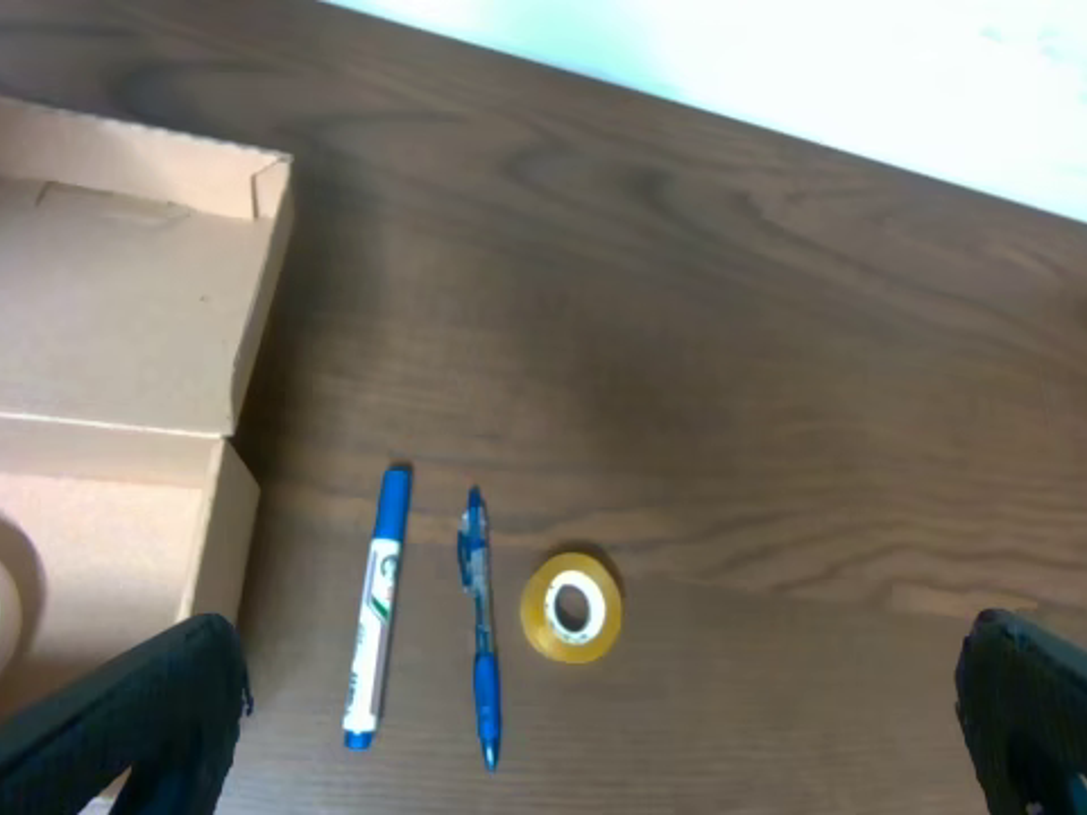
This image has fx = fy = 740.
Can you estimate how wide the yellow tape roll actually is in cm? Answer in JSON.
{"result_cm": 5.5}
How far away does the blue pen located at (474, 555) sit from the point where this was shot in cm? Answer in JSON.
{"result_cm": 40.6}
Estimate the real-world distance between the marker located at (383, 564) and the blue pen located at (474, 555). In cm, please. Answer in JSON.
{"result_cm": 4.9}
